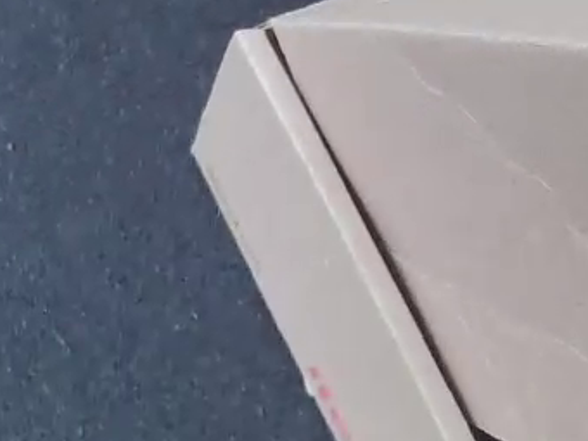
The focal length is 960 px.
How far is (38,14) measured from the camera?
287 mm

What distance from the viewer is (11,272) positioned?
0.264 meters

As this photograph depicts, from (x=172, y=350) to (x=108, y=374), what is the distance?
0.78 inches

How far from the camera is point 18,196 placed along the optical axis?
0.888 feet

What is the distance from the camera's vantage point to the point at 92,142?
0.280 m

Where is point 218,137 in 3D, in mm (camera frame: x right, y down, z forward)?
(-20, -23, 258)

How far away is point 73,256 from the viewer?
26.9cm

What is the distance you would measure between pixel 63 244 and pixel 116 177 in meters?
0.026

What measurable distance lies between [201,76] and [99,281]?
7.1 cm

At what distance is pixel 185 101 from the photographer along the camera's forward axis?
0.948 feet

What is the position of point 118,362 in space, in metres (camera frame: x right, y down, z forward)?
(-0.050, 0.040, 0.264)

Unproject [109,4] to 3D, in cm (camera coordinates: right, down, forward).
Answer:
(-5.9, -6.9, 29.2)

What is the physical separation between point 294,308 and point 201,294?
31 mm

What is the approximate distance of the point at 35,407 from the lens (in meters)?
0.256

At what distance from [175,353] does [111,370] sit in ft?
0.063

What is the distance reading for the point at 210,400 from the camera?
26.7 centimetres

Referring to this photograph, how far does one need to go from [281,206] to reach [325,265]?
0.021 metres

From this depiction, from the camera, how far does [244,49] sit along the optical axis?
0.221 metres
